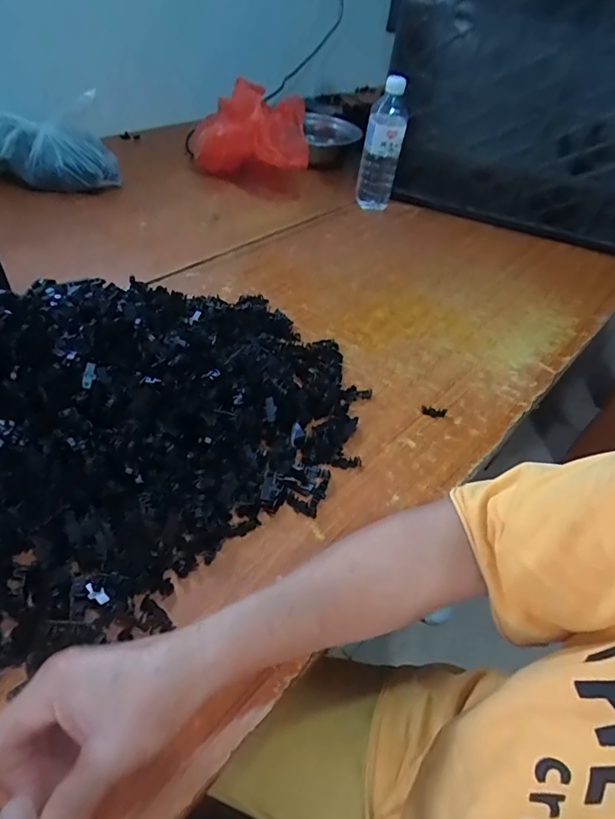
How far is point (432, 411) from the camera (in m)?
0.56
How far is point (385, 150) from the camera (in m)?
0.85
